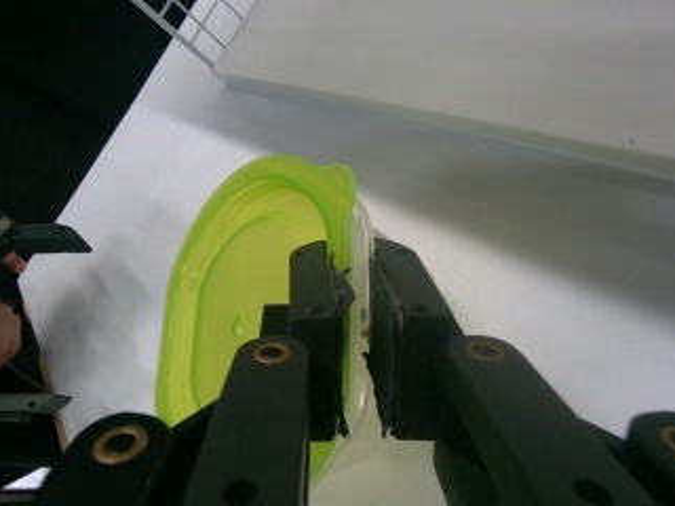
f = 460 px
Prompt: Is the point at (98, 247) at a shallower depth than the point at (587, 184)? Reply YES or NO.
Response: NO

Prompt: What is the distance between the camera and the point at (604, 216) (mm)? Answer in a sentence.
Response: Looking through the camera, the point at (604, 216) is about 153 millimeters away.

Prompt: The point at (517, 216) is it farther from camera than the point at (315, 49)? Reply YES or NO.
Response: NO

Prompt: How far is the point at (330, 344) from me, looking through this camera (mm)? Answer in a sentence.
Response: The photo places the point at (330, 344) at a depth of 81 millimeters.

Prompt: Camera distance of the point at (450, 95) (mm)? Answer in a sentence.
Response: The range from the camera to the point at (450, 95) is 186 millimeters.

Prompt: What is the direct line distance between the point at (315, 49) and the point at (330, 344) (mm)? Answer in a sentence.
Response: A straight line from the point at (315, 49) to the point at (330, 344) would be 219 millimeters long.

Prompt: Please estimate how far the point at (98, 247) lies from the point at (517, 216). Use mm. Answer in a sentence.
Response: The real-world distance between the point at (98, 247) and the point at (517, 216) is approximately 316 millimeters.

